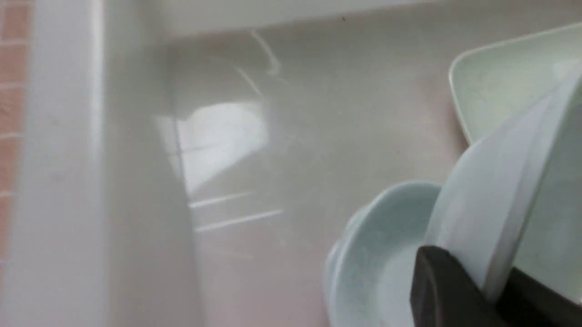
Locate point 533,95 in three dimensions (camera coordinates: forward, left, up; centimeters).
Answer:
(32.9, -18.6, 6.0)

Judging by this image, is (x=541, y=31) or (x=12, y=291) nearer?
(x=12, y=291)

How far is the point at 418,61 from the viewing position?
355 millimetres

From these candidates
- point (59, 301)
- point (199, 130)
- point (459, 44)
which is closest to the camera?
point (59, 301)

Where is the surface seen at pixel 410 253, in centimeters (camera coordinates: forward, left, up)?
(25.0, -6.7, -5.0)

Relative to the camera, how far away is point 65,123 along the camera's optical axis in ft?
0.992

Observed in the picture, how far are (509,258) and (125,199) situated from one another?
9.92 inches

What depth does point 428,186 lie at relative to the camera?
25.1 centimetres

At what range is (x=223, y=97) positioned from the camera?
32.6cm

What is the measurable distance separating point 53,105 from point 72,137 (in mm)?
33

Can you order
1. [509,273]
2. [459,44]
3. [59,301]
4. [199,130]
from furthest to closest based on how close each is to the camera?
1. [459,44]
2. [199,130]
3. [59,301]
4. [509,273]

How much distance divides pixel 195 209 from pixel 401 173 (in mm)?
148

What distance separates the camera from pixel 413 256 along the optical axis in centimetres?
25.1

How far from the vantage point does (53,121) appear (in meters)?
0.302

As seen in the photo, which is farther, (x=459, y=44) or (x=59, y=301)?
(x=459, y=44)

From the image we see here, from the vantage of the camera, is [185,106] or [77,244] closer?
[77,244]

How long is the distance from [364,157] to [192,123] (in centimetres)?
13.2

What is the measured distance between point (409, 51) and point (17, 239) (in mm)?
326

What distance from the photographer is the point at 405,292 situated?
241mm

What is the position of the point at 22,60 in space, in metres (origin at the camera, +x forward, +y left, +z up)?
(0.329, 0.220, 0.088)

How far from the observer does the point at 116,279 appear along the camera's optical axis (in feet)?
0.830

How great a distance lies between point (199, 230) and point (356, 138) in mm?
132

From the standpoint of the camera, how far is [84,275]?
0.828ft
